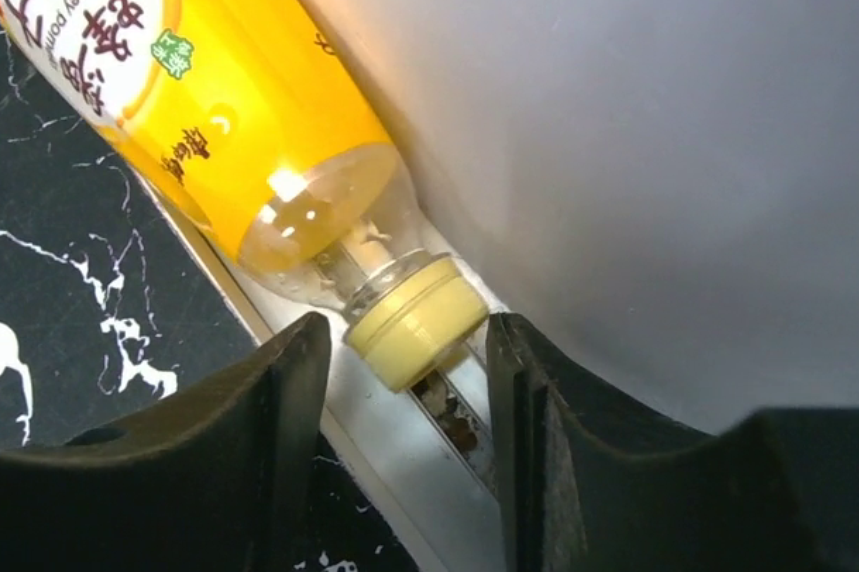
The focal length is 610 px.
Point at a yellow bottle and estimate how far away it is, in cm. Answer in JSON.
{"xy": [150, 13], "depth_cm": 12.1}
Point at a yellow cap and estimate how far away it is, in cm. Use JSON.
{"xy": [432, 310], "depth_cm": 12.3}
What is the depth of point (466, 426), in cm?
14.0
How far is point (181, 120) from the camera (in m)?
0.12
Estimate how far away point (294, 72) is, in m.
0.12
